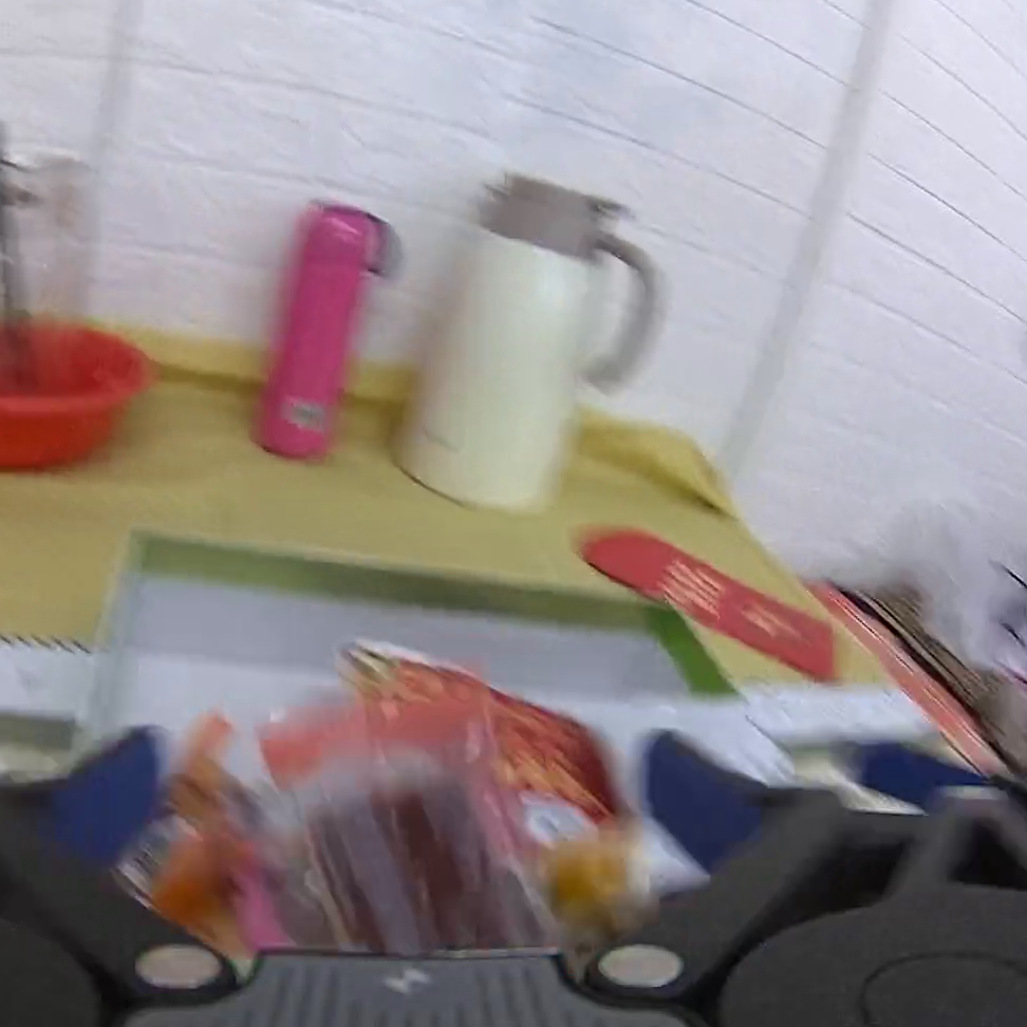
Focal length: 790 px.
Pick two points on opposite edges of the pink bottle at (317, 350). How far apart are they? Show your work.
True size ≈ 20.1 cm
Endpoints: (290, 457), (355, 208)
Size in the image = √((355 - 290)² + (457 - 208)²) = 257 px
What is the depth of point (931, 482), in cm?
90.9
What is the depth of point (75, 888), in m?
0.07
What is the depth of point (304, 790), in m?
0.24
